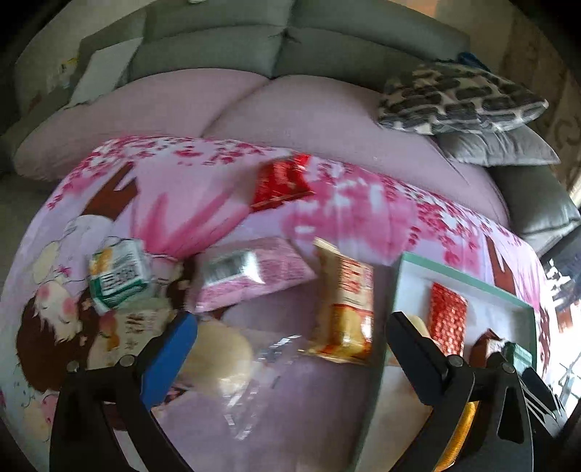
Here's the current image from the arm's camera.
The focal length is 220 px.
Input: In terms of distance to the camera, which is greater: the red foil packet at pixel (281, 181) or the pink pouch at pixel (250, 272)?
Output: red foil packet
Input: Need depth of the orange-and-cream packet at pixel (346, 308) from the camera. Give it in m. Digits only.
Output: 0.153
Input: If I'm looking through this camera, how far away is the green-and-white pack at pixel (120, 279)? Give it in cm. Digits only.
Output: 15.7
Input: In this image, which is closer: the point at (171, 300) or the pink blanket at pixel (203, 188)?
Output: point at (171, 300)
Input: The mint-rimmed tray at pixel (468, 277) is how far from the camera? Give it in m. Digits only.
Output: 0.194
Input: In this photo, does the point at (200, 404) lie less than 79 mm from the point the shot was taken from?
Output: no
